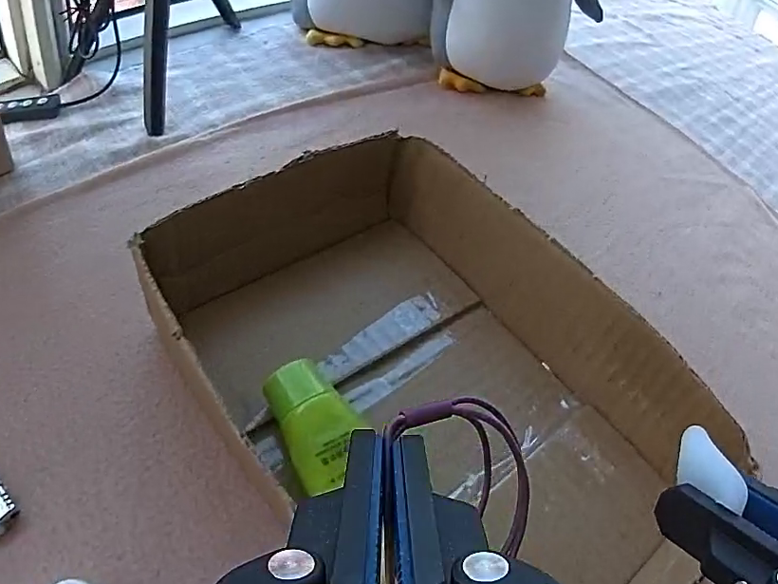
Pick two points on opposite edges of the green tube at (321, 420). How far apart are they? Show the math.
Physical size: about 3.2 cm
Endpoints: (283, 439), (352, 407)
Apparent size = sqrt((352 - 283)^2 + (439 - 407)^2) = 76 px
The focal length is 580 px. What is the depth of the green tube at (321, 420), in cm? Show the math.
Depth = focal length * physical size / apparent size = 580 * 3.2 / 76 = 24.4 cm
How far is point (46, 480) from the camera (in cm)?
22.8
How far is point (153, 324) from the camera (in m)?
0.29
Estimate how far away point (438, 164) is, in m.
0.32
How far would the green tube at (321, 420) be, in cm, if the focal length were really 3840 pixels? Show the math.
Depth = focal length * physical size / apparent size = 3840 * 3.2 / 76 = 161.7 cm
